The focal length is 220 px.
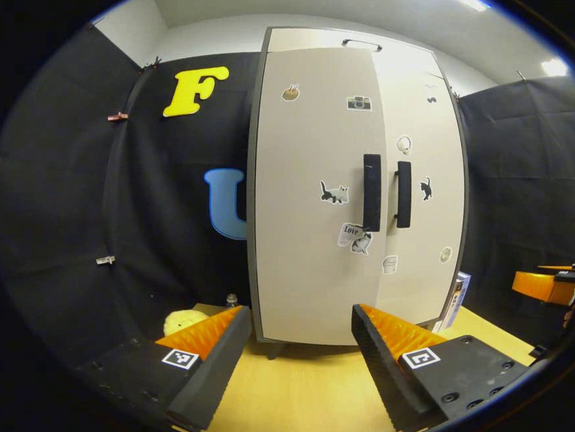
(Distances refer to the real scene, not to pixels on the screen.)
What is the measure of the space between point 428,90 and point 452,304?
2.331ft

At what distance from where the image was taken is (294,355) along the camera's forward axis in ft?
1.61

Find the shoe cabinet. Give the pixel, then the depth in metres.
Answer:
(340, 194), 0.353 metres

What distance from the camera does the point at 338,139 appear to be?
34.6cm

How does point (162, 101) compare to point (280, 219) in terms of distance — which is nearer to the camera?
point (280, 219)

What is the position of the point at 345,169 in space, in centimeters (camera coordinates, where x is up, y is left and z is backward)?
(9.0, -10.0, -34.7)

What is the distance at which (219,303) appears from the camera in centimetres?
80.1

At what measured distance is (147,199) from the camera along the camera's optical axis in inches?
28.83

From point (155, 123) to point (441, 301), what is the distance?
50.14 inches

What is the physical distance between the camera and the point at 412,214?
378 millimetres

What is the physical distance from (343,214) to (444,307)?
0.43m

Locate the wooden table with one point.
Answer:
[307, 393]

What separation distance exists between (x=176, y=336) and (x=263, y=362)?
53.1 centimetres

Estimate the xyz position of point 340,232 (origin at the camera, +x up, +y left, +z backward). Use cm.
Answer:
(-3.3, -9.2, -36.0)

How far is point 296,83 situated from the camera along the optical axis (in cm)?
35.8

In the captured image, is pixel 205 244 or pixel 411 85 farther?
pixel 205 244

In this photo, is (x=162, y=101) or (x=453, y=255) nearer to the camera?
(x=453, y=255)

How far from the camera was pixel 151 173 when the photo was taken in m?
0.73

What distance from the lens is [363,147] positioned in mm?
336
